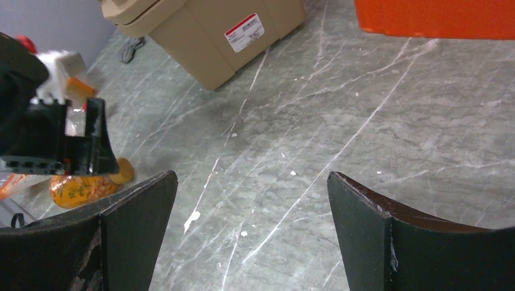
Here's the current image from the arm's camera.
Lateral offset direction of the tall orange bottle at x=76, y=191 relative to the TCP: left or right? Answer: Left
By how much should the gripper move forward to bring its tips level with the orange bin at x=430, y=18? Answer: 231 mm
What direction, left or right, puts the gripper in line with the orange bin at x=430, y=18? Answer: Right
